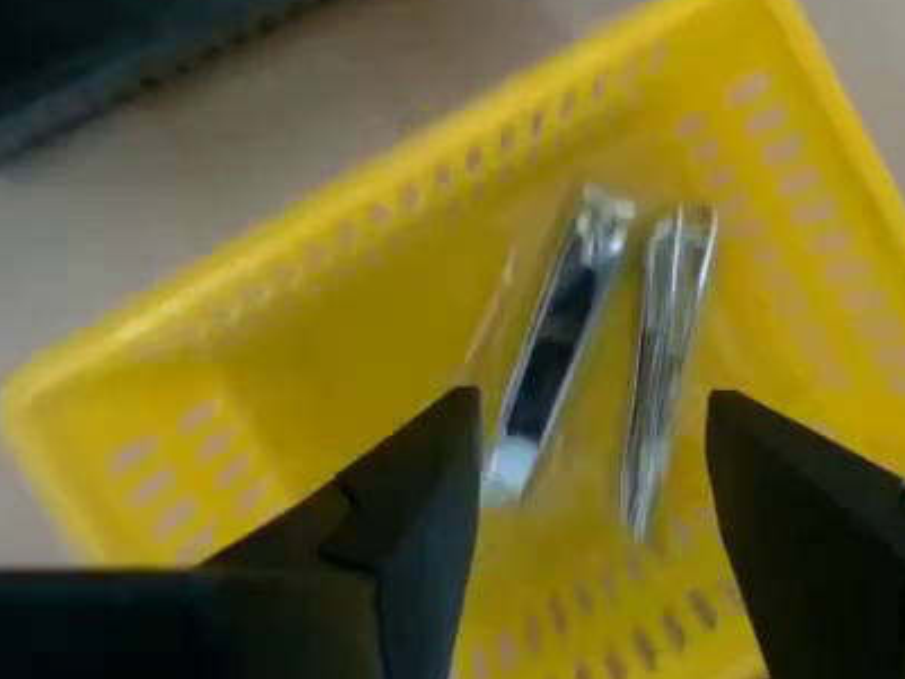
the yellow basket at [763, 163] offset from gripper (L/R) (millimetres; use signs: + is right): +38
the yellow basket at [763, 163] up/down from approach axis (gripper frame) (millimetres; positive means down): -28
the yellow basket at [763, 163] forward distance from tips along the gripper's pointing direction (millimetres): 58
